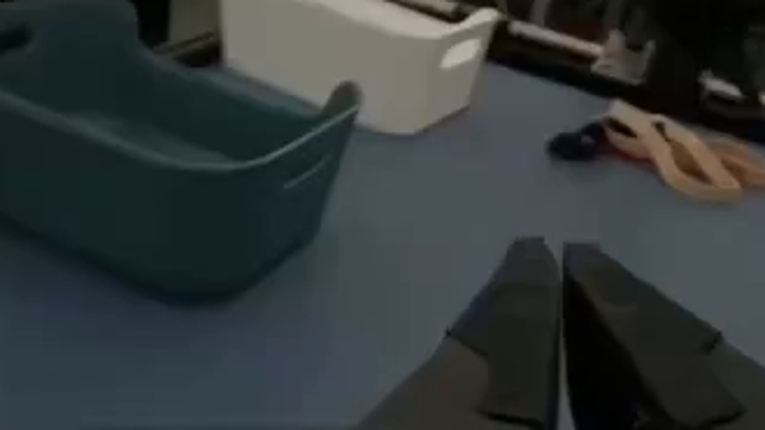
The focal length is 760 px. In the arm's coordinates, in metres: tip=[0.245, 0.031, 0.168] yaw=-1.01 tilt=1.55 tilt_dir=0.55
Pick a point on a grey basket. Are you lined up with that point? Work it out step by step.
Grey basket: pixel (124, 152)
Spot straight below the gripper: below the picture
Gap right in the picture ≈ -0.142 m
Gap up in the picture ≈ 0.187 m
Picture right, in the arm's axes = (cos(yaw), sin(yaw)) = (cos(-1.01), sin(-1.01)) = (0.532, -0.847)
Picture up, in the arm's axes = (-sin(yaw), cos(yaw)) = (0.847, 0.532)
Move = gap right · picture right + gap up · picture up = -0.142 · (0.532, -0.847) + 0.187 · (0.847, 0.532) = (0.083, 0.220) m
New position = tip + move = (0.245, 0.031) + (0.083, 0.220) = (0.328, 0.251) m
Distance to move = √(0.083² + 0.220²) = 0.235 m
Lined up (within 0.02 m)? 0.235 ≥ 0.02, so no
